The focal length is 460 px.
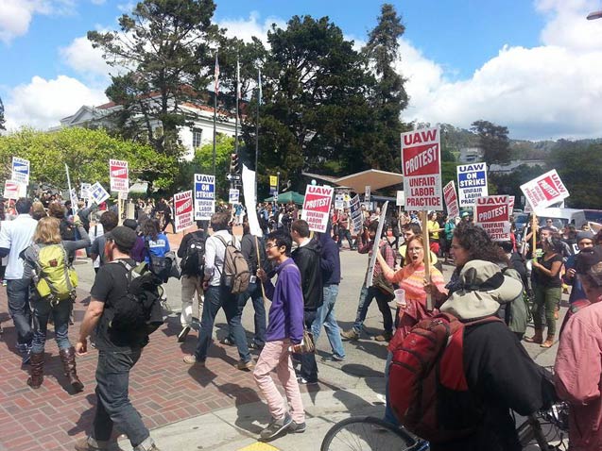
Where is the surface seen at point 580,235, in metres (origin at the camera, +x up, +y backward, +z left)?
(-0.15, -7.02, -4.25)

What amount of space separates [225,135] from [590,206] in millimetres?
42479

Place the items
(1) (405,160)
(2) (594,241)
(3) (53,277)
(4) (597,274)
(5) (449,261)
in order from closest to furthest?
(4) (597,274) < (1) (405,160) < (3) (53,277) < (2) (594,241) < (5) (449,261)

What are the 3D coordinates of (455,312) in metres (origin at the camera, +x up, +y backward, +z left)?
(-0.45, -2.37, -0.79)

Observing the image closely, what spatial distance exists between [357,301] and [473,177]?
11.6 feet

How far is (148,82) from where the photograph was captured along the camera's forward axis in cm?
3731

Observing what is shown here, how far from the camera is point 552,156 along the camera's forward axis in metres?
60.4

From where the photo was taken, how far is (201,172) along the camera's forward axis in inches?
1863

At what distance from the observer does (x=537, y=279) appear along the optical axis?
6.86m

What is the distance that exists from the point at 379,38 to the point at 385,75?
4259mm

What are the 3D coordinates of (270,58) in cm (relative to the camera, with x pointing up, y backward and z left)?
(1553, -4303, 281)

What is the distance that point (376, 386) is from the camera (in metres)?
5.34

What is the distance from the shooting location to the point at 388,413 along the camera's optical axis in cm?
379

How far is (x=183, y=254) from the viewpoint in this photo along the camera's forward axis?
700cm

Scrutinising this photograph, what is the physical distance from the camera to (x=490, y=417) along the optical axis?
2.29 metres

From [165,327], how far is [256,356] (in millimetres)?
1999

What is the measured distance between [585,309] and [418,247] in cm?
214

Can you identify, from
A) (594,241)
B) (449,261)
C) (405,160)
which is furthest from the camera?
(449,261)

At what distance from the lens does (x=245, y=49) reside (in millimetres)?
40812

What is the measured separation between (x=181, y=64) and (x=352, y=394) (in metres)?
36.5

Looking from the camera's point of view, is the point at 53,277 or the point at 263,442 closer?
the point at 263,442

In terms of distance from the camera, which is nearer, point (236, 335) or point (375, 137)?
point (236, 335)

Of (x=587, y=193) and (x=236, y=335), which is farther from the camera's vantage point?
(x=587, y=193)
